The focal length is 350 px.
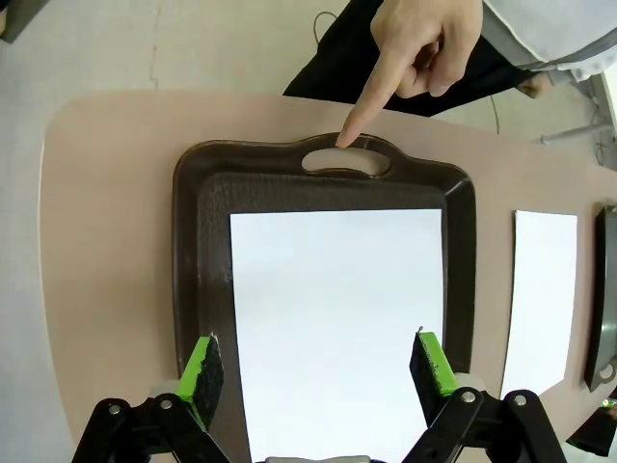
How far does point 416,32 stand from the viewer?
208 millimetres

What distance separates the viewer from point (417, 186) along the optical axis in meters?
0.333

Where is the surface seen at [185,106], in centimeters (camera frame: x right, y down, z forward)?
(-9.9, -10.5, 26.2)

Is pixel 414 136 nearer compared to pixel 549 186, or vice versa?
pixel 414 136

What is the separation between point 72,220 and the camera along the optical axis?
22.9cm

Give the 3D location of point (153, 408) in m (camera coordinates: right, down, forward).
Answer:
(-0.046, 0.052, 0.089)

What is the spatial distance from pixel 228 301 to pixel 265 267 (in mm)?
41

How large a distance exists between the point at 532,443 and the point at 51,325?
308mm

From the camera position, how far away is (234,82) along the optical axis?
115.0cm

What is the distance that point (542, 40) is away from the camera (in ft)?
1.082

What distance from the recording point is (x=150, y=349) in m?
0.249

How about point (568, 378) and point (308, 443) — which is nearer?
point (308, 443)

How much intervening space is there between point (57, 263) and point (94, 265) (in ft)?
0.110

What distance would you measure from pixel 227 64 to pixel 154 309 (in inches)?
44.47

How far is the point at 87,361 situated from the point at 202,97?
238 mm

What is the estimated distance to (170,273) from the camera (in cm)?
25.7

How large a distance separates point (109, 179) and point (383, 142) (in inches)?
8.92

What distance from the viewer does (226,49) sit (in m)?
1.138

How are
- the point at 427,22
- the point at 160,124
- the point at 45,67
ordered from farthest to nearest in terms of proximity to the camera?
the point at 45,67 → the point at 160,124 → the point at 427,22

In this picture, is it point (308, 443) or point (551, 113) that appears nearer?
point (308, 443)

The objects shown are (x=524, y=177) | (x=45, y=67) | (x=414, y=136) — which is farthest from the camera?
(x=45, y=67)

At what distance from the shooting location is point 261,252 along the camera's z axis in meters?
0.275

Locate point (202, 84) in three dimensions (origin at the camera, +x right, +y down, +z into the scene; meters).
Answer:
(-0.363, -0.527, 1.109)
